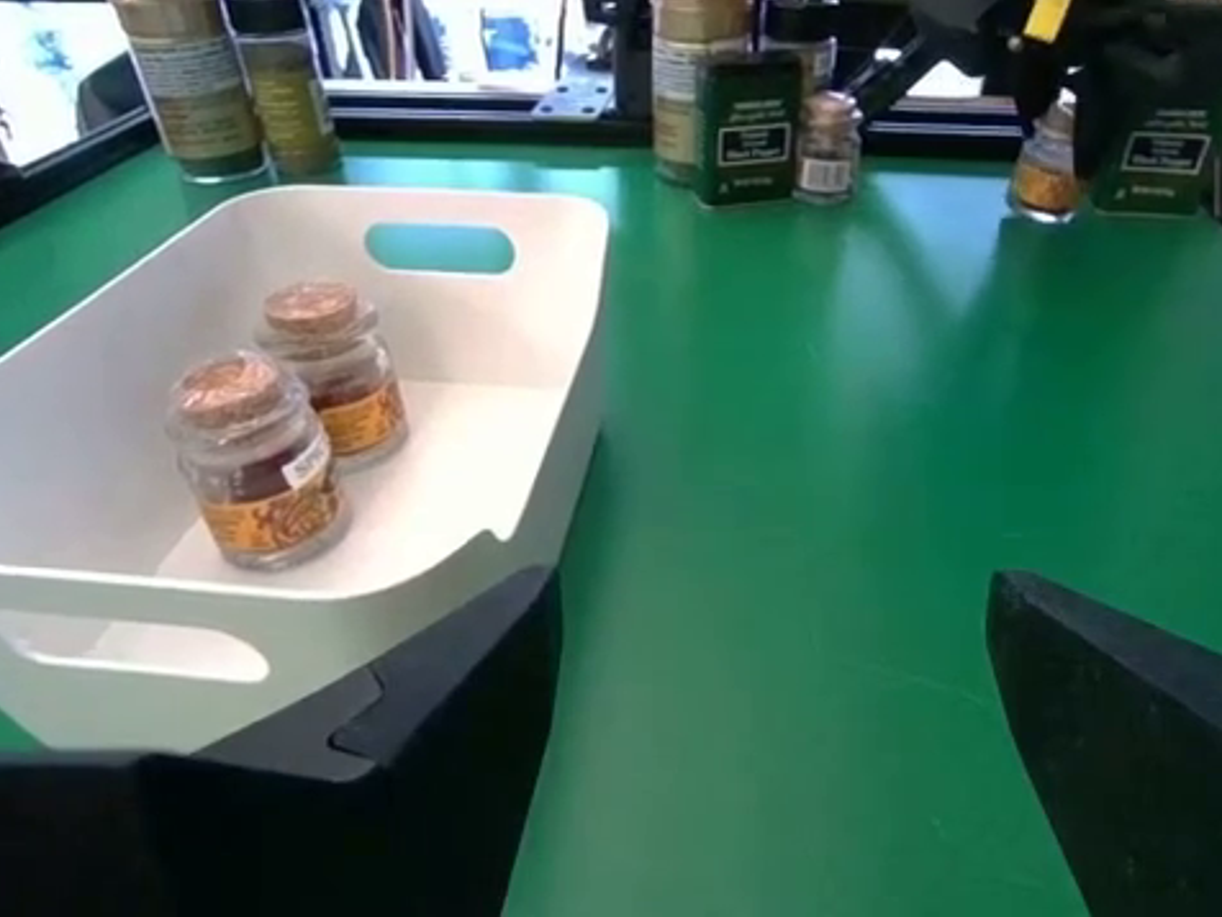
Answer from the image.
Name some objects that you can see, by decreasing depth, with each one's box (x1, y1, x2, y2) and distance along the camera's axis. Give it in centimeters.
- spice bottle: [793, 92, 863, 205], 48.9 cm
- spice bottle: [691, 54, 801, 208], 47.1 cm
- spice bottle: [257, 283, 408, 470], 27.0 cm
- spice bottle: [167, 352, 352, 570], 23.5 cm

